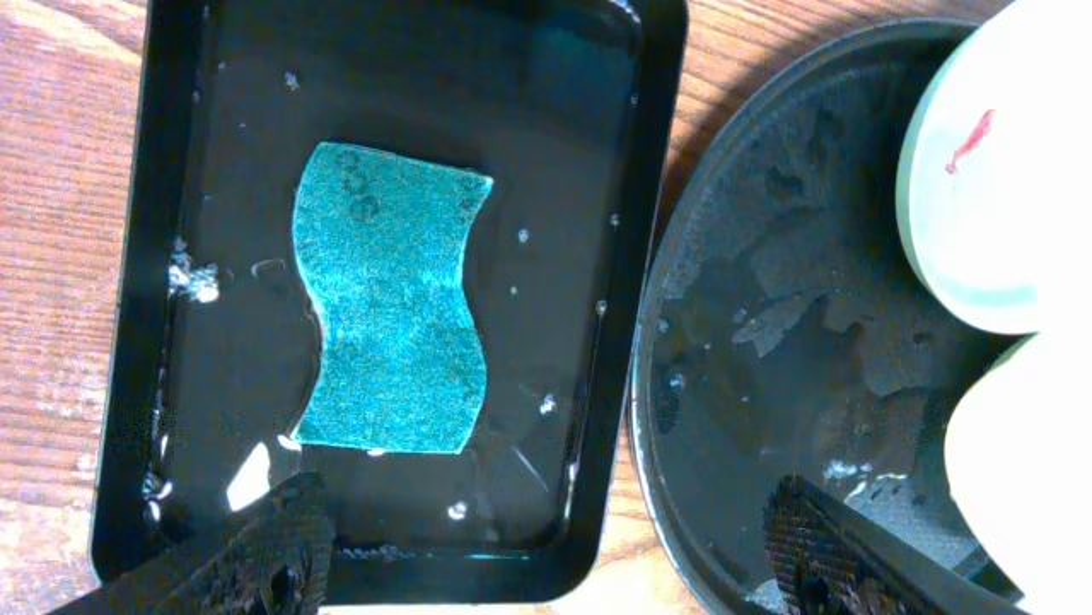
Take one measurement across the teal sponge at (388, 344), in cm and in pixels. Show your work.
Actual size: about 12.8 cm
Endpoints: (386, 451), (393, 154)
Apparent size = sqrt((393 - 386)^2 + (451 - 154)^2) = 297 px
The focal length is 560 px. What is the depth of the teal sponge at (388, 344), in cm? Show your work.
Distance = focal length * actual size / apparent size = 560 * 12.8 / 297 = 24.1 cm
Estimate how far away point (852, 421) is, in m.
0.312
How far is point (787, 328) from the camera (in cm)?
29.2
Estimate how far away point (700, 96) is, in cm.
27.1
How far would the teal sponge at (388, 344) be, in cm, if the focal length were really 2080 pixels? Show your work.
Distance = focal length * actual size / apparent size = 2080 * 12.8 / 297 = 89.6 cm
